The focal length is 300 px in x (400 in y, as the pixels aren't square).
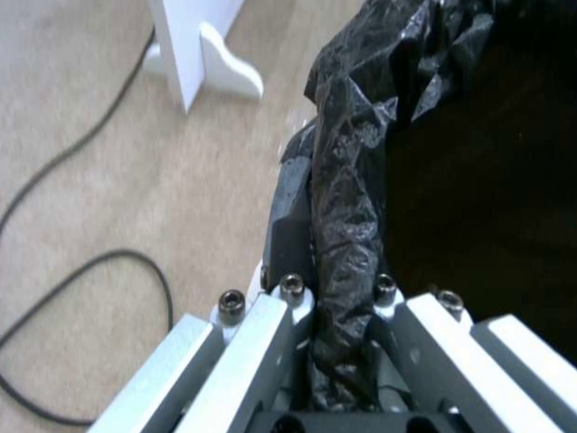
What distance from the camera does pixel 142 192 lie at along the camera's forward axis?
585mm

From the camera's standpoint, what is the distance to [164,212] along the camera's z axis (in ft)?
1.87

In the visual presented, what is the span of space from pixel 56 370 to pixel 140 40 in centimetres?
62.4

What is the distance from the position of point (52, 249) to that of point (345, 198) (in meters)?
0.59

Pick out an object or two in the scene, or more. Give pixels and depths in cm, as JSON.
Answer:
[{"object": "black bag", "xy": [346, 196], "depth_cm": 10.4}]

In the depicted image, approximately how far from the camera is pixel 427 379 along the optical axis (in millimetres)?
77

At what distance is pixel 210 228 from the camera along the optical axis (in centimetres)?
56.0

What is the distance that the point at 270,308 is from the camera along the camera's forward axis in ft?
0.29

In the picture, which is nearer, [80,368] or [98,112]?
[80,368]

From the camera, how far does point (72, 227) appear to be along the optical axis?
539 mm

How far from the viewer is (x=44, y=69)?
0.72m

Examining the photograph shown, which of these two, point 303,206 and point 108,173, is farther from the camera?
point 108,173

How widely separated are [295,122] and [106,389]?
0.51m

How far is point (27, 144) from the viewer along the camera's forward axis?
0.61m

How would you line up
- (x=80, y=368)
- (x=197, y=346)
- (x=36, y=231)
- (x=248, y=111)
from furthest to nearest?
(x=248, y=111), (x=36, y=231), (x=80, y=368), (x=197, y=346)

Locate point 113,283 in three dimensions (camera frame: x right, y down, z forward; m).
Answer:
(-0.287, 0.083, 0.500)

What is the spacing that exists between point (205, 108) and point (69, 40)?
1.335ft

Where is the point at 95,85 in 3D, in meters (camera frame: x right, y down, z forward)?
(-0.451, -0.229, 0.707)
